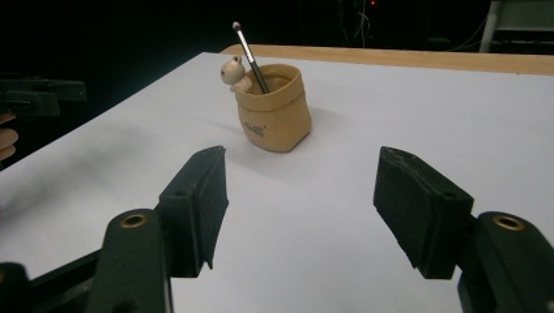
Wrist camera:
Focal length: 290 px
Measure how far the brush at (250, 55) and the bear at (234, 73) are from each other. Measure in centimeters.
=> 4 cm.
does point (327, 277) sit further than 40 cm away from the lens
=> No.
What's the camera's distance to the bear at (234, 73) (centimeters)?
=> 29 cm.
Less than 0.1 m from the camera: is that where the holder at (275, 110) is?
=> No.
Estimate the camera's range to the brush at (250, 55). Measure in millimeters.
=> 323 mm.
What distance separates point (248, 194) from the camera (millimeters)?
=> 289 mm.
